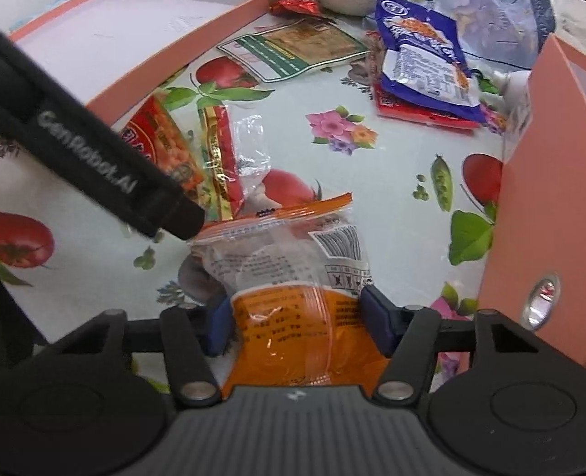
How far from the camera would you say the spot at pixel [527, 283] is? about 125 millimetres
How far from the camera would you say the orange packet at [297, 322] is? about 123 millimetres
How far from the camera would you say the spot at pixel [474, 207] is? about 225 millimetres
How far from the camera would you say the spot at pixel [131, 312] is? about 162 millimetres
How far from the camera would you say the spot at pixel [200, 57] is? about 301 millimetres
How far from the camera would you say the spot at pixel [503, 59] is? about 311 millimetres
